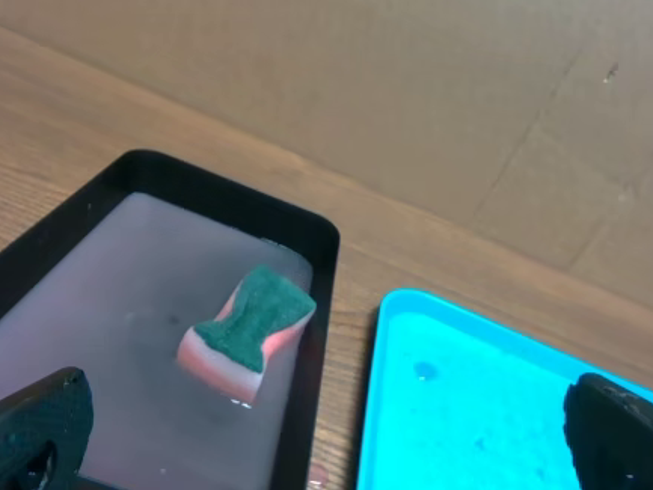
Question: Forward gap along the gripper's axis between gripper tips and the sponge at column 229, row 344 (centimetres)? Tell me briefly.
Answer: The sponge at column 229, row 344 is 15.5 cm ahead.

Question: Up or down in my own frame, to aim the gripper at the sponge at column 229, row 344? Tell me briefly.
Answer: Shift down.

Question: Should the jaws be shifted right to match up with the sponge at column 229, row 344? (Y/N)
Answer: N

